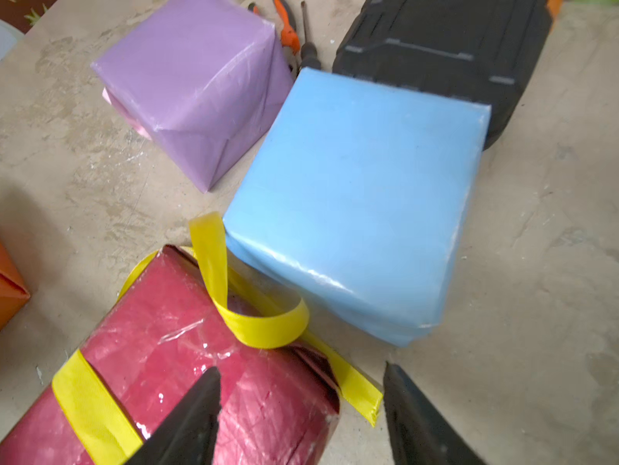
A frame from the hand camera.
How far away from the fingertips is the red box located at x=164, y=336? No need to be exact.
Roughly 3 in.
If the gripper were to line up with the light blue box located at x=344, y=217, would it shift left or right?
Right.
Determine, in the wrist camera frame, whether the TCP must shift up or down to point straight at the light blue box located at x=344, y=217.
Up.
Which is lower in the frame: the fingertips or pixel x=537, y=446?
Pixel x=537, y=446.
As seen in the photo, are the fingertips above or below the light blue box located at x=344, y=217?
Below.
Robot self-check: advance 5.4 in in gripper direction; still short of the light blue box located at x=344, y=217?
No.
